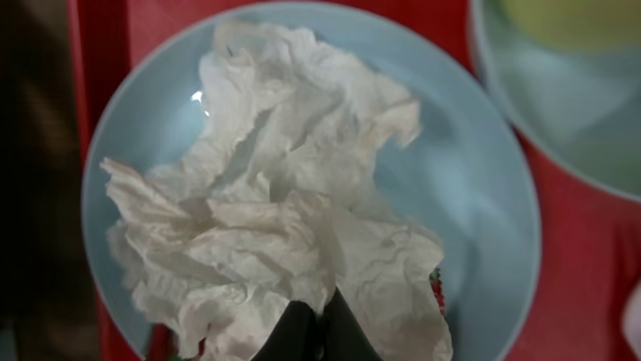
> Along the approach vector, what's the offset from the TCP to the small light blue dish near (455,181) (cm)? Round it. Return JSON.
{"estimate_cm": 5}
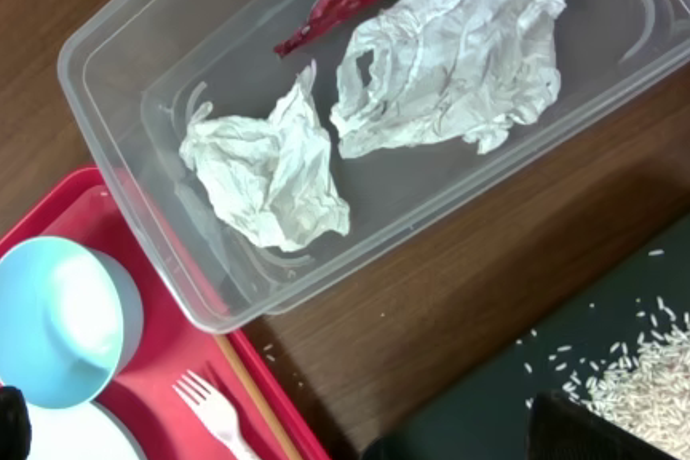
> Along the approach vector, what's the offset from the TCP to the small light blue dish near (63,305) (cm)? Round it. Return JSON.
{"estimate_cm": 26}
